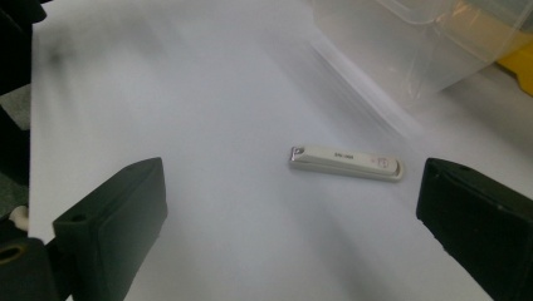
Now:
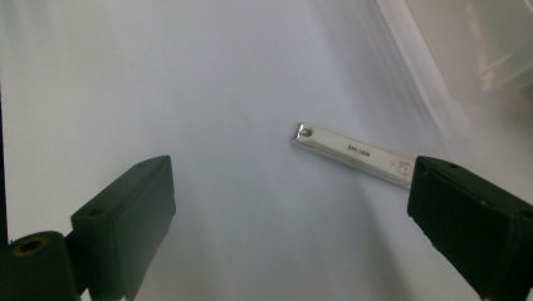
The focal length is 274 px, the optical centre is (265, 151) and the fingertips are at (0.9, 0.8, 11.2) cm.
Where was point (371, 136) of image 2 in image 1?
[348, 146]
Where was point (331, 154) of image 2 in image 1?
[322, 164]
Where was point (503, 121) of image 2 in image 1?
[443, 120]
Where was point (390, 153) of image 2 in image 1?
[369, 154]
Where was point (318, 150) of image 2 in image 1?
[311, 163]
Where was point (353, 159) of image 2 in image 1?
[341, 163]
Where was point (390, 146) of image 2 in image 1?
[365, 150]
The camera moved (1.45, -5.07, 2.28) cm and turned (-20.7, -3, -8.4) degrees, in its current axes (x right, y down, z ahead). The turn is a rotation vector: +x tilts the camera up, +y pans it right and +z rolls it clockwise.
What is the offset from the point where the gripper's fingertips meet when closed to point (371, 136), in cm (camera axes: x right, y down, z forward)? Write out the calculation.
Match in image 1: (348, 146)
Lens distortion: small
Corrected for the turn = (348, 146) rotated by (20.7, 3, 8.4) degrees = (378, 56)
Parallax in y = 56 - 136 = -80 px
Pixels from centre = 56 - 151 = -95 px
Depth = (focal length * move down - pixels from centre * move ahead) / parallax = (274 * (-5.07) - (-95) * 2.28) / (-80) = (-1389.18 - (-216.6)) / (-80) = -1172.58 / (-80) = 14.7 cm
Right of the camera = (x - centre x) * depth / focal length = (371 - 265) * 14.7 / 274 = 5.7 cm
Down from the camera = (y - centre y) * depth / focal length = (136 - 151) * 14.7 / 274 = -0.8 cm
From the fingertips = (right, down, depth) - fingertips = (5.7, -0.8, 14.7) - (0.9, 0.8, 11.2) = (4.8, -1.6, 3.5) cm
Would the fingertips close on that exact spot? no
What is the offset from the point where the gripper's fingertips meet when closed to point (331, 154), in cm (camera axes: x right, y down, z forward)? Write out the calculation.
Match in image 1: (322, 164)
Lens distortion: small
Corrected for the turn = (322, 164) rotated by (20.7, 3, 8.4) degrees = (345, 72)
Parallax in y = 72 - 154 = -82 px
Pixels from centre = 72 - 151 = -79 px
Depth = (focal length * move down - pixels from centre * move ahead) / parallax = (274 * (-5.07) - (-79) * 2.28) / (-82) = (-1389.18 - (-180.12)) / (-82) = -1209.06 / (-82) = 14.7 cm
Right of the camera = (x - centre x) * depth / focal length = (331 - 265) * 14.7 / 274 = 3.5 cm
Down from the camera = (y - centre y) * depth / focal length = (154 - 151) * 14.7 / 274 = 0.2 cm
From the fingertips = (right, down, depth) - fingertips = (3.5, 0.2, 14.7) - (0.9, 0.8, 11.2) = (2.6, -0.6, 3.5) cm
Would the fingertips close on that exact spot? no
